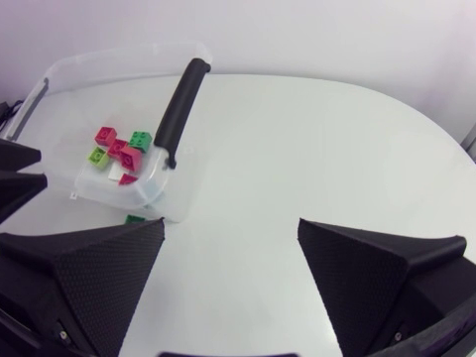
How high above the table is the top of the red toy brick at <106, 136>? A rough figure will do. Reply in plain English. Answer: Its top is 51 mm up.
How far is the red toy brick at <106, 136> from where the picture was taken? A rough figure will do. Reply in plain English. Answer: 355 mm from the camera.
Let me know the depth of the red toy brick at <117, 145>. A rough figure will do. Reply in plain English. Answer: Looks like 370 mm.
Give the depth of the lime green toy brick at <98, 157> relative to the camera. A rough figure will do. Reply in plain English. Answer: Looks like 362 mm.
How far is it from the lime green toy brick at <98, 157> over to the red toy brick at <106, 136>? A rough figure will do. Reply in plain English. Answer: Looks like 43 mm.
